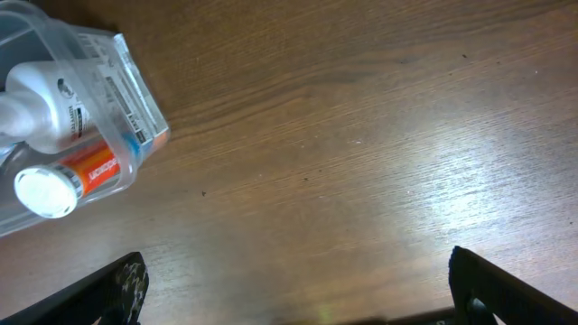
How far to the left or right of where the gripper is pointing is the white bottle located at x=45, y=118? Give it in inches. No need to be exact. left 6
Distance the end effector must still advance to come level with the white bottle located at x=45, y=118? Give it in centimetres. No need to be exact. 11
